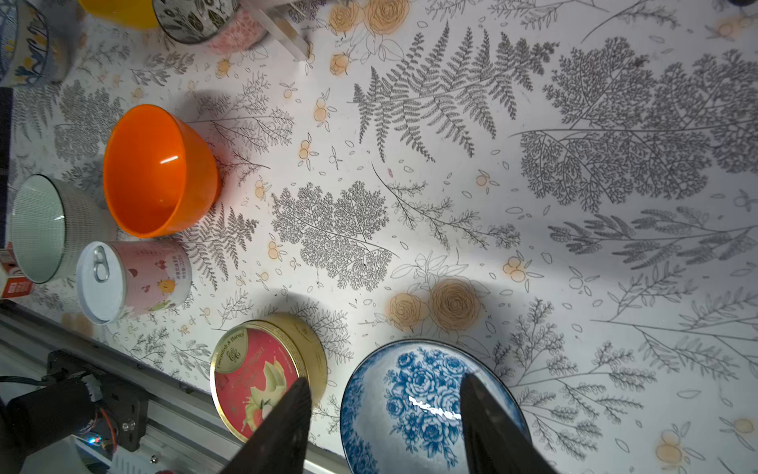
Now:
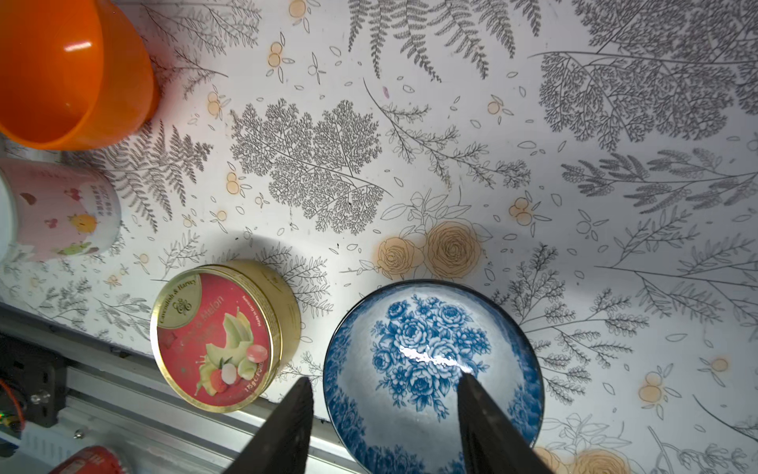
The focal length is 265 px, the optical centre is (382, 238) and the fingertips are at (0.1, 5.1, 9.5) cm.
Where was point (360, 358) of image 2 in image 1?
[374, 404]
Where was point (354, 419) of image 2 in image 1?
[368, 461]
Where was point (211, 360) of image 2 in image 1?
[254, 401]
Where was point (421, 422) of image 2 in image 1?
[432, 468]
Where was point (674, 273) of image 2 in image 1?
[676, 327]
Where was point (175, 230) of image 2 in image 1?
[230, 288]
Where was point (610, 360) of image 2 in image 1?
[620, 416]
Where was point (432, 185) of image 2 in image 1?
[432, 247]
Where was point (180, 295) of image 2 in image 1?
[232, 345]
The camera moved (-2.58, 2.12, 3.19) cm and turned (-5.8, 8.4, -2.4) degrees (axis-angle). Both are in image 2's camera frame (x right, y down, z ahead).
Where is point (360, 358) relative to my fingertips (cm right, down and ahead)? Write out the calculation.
In image 1: (374, 404)
Lens distortion: small
Without the rotation = (374, 404) rotated by (5.8, -8.4, 2.4) degrees = (330, 370)
Shift in x = 330 - 360 = -30 px
Pixels from centre = 330 - 382 = -52 px
Depth = (focal length · move right - pixels from centre · move ahead) / shift = (265 · (-2.58) - (-52) · 3.19) / (-30) = (-683.7 - (-165.88)) / (-30) = -517.82 / (-30) = 17.3 cm
Right of the camera ≈ -1.4 cm
Down from the camera ≈ 7.3 cm
From the fingertips = (right, down, depth) - fingertips = (-1.4, 7.3, 17.3) - (0.1, 5.1, 9.5) = (-1.5, 2.2, 7.8) cm
Between the fingers? no
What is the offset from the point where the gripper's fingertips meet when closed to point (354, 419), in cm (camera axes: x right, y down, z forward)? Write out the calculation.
In image 1: (368, 461)
Lens distortion: small
Without the rotation = (368, 461) rotated by (5.8, -8.4, 2.4) degrees = (323, 421)
Shift in x = 323 - 354 = -31 px
Pixels from centre = 323 - 382 = -59 px
Depth = (focal length · move right - pixels from centre · move ahead) / shift = (265 · (-2.58) - (-59) · 3.19) / (-31) = (-683.7 - (-188.21)) / (-31) = -495.49 / (-31) = 16.0 cm
Right of the camera ≈ -1.7 cm
Down from the camera ≈ 10.2 cm
From the fingertips = (right, down, depth) - fingertips = (-1.7, 10.2, 16.0) - (0.1, 5.1, 9.5) = (-1.8, 5.1, 6.5) cm
Between the fingers? no
